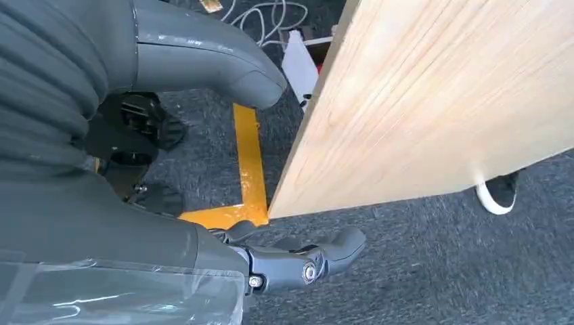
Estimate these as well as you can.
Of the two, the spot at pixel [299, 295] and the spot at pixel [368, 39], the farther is the spot at pixel [299, 295].
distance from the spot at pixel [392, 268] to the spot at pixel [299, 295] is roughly 10.5 inches
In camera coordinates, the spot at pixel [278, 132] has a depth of 35.2 inches.
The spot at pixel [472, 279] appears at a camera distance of 32.2 inches.
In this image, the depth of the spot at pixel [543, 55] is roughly 10.6 inches.
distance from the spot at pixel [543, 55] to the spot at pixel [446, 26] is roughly 5.3 inches
